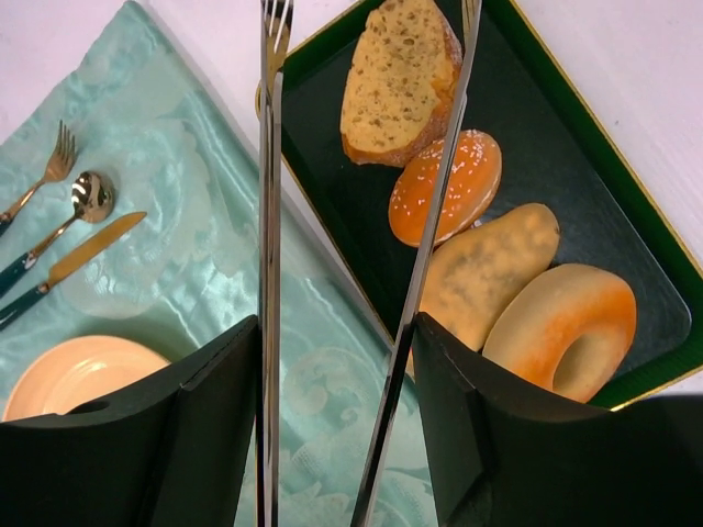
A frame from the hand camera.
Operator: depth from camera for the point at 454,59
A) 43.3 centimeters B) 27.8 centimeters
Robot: B)
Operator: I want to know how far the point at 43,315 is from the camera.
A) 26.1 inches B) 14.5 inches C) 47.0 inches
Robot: B)
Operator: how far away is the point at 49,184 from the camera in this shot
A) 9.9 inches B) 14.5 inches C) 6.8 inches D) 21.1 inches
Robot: B)
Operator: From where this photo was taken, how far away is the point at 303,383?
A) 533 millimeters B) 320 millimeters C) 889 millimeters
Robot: B)
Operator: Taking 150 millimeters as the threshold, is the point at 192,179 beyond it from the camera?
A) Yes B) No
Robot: A)
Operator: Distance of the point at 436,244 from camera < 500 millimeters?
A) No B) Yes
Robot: B)
